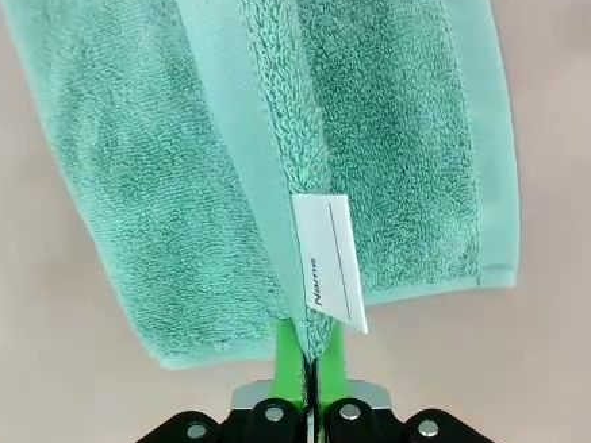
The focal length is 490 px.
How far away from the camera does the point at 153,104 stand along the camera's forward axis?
179 mm

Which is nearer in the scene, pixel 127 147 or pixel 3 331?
pixel 127 147

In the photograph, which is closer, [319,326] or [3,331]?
[319,326]

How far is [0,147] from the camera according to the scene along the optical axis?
0.700 ft

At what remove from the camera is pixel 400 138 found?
17.6 cm

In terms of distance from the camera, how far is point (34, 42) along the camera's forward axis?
0.579 ft

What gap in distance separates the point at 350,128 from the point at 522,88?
6.6cm

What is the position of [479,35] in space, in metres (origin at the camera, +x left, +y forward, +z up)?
(-0.065, 0.157, 0.066)

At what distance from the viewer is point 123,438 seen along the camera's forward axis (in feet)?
0.977

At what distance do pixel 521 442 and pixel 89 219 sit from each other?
0.255 meters

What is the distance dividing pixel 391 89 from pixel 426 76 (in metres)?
0.014

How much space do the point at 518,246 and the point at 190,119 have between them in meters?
0.141

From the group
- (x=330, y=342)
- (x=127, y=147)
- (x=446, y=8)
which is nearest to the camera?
(x=330, y=342)

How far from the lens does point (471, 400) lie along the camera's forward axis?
230 mm

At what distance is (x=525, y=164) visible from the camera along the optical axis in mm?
175

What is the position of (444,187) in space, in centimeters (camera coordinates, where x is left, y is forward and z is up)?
(-5.6, 18.1, 1.3)

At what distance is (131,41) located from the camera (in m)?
0.170
